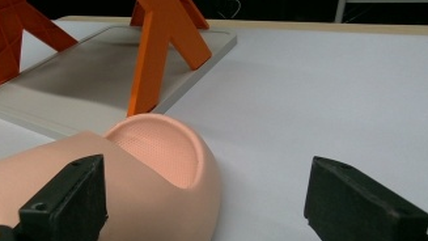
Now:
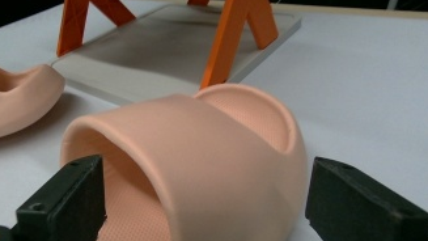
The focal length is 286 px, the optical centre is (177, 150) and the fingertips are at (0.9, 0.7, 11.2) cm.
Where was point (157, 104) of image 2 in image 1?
[45, 151]
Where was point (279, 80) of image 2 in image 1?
[215, 99]
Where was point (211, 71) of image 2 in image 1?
[136, 99]
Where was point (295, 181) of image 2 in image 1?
[200, 216]
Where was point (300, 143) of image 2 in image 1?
[210, 173]
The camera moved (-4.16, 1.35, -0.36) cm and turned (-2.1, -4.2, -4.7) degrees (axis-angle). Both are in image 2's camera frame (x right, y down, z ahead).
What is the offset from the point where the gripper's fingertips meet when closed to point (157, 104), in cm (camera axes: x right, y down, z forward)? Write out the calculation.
Match in image 1: (45, 151)
Lens distortion: small
Without the rotation = (45, 151) rotated by (2.1, 4.2, 4.7) degrees = (70, 131)
Parallax in x = 70 - 157 = -87 px
Pixels from centre = 70 - 177 = -107 px
Depth = (focal length · move right - pixels from centre · move ahead) / parallax = (286 · (-4.16) - (-107) · (-0.36)) / (-87) = (-1189.76 - 38.52) / (-87) = -1228.28 / (-87) = 14.1 cm
Right of the camera = (x - centre x) · depth / focal length = (157 - 177) · 14.1 / 286 = -1.0 cm
Down from the camera = (y - centre y) · depth / focal length = (104 - 150) · 14.1 / 286 = -2.3 cm
Offset = (right, down, depth) - fingertips = (-1.0, -2.3, 14.1) - (0.9, 0.7, 11.2) = (-1.9, -3.0, 2.9) cm
Between the fingers? no
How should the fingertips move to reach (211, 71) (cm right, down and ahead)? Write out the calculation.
Match in image 1: (136, 99)
Lens distortion: small
Without the rotation = (136, 99) rotated by (2.1, 4.2, 4.7) degrees = (162, 86)
Parallax in x = 162 - 211 = -49 px
Pixels from centre = 162 - 177 = -15 px
Depth = (focal length · move right - pixels from centre · move ahead) / parallax = (286 · (-4.16) - (-15) · (-0.36)) / (-49) = (-1189.76 - 5.4) / (-49) = -1195.16 / (-49) = 24.4 cm
Right of the camera = (x - centre x) · depth / focal length = (211 - 177) · 24.4 / 286 = 2.9 cm
Down from the camera = (y - centre y) · depth / focal length = (71 - 150) · 24.4 / 286 = -6.7 cm
Offset = (right, down, depth) - fingertips = (2.9, -6.7, 24.4) - (0.9, 0.7, 11.2) = (2.0, -7.4, 13.2) cm
Between the fingers? no
